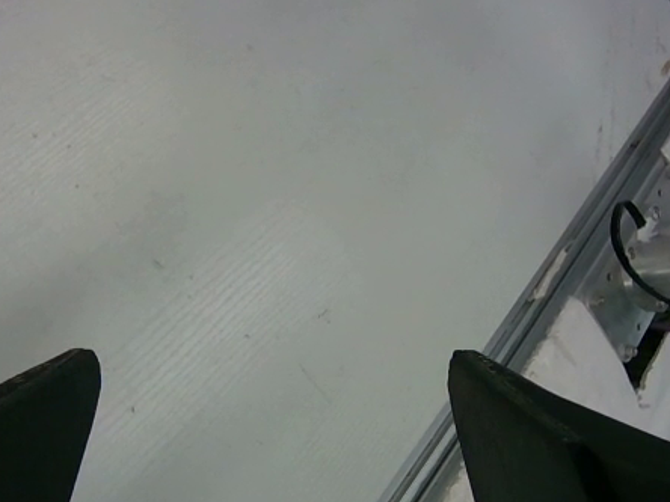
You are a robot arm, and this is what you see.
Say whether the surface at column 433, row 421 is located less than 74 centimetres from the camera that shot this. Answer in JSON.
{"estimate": true}
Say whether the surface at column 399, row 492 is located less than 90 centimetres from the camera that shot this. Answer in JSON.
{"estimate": true}
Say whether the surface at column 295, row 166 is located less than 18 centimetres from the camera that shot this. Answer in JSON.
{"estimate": false}
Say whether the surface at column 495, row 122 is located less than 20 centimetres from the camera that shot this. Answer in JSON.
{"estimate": false}
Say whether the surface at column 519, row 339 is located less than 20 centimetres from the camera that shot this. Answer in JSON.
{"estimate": false}
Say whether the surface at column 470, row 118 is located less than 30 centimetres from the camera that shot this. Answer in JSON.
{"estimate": false}
